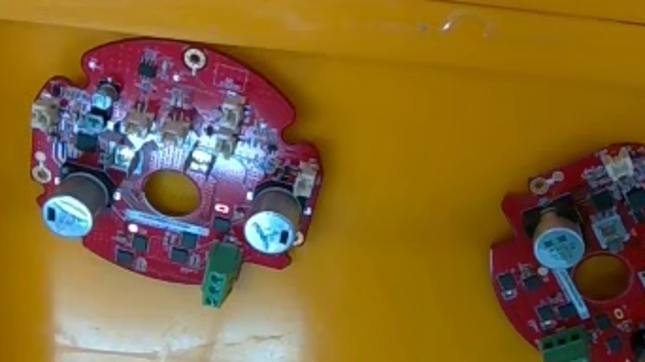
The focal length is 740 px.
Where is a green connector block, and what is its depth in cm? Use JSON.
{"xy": [223, 266], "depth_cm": 24.6}
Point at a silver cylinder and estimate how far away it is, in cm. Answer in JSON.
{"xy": [76, 208], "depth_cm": 22.7}
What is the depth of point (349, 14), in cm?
16.6
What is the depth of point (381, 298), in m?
0.266
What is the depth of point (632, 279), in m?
0.256
